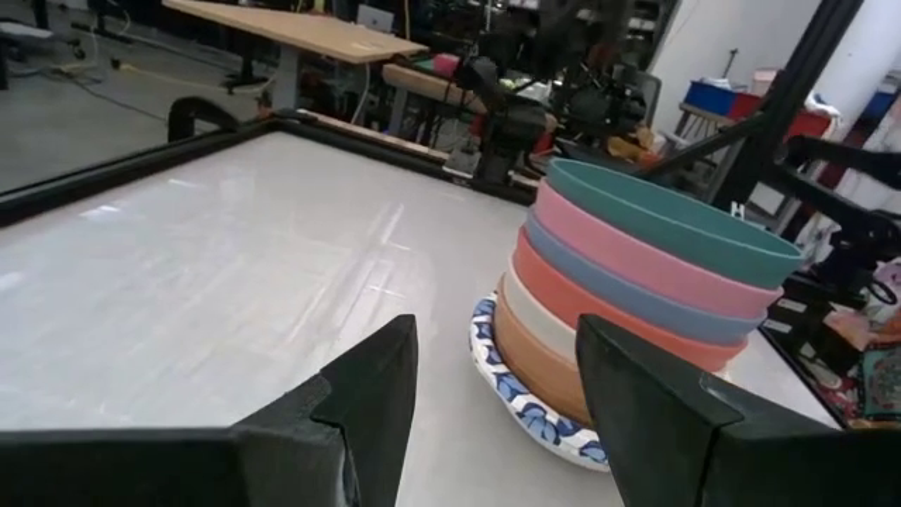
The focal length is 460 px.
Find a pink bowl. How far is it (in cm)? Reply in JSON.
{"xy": [670, 276], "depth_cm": 21.8}
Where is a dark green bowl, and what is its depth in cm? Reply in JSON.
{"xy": [755, 265], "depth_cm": 21.2}
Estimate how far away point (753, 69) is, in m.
3.796
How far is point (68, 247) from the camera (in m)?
0.348
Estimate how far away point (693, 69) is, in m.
3.834
